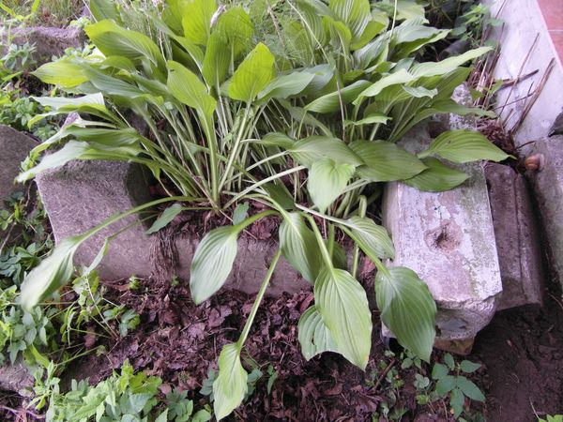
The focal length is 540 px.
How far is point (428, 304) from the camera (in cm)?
76.7
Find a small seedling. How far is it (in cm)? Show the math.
Location: (456, 383)
Edges: (444, 356), (463, 410)
Span in the image = sqrt((463 - 444)^2 + (410 - 356)^2) = 57 px
Actual span ≈ 8.9 cm
Distance = focal length * actual span / span in the image = 540 * 8.9 / 57 = 84.3 cm
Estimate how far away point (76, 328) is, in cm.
99.2
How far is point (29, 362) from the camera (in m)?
0.931
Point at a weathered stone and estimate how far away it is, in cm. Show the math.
Location: (132, 248)
Edges: (37, 182), (307, 287)
Span in the image = sqrt((307 - 37)^2 + (287 - 182)^2) = 290 px
Actual span ≈ 51.9 cm
Distance = focal length * actual span / span in the image = 540 * 51.9 / 290 = 96.6 cm
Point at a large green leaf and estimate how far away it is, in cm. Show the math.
Location: (345, 313)
Edges: (327, 267), (364, 368)
Span in the image = sqrt((364 - 327)^2 + (368 - 267)^2) = 108 px
Actual span ≈ 15.1 cm
Distance = focal length * actual span / span in the image = 540 * 15.1 / 108 = 75.5 cm
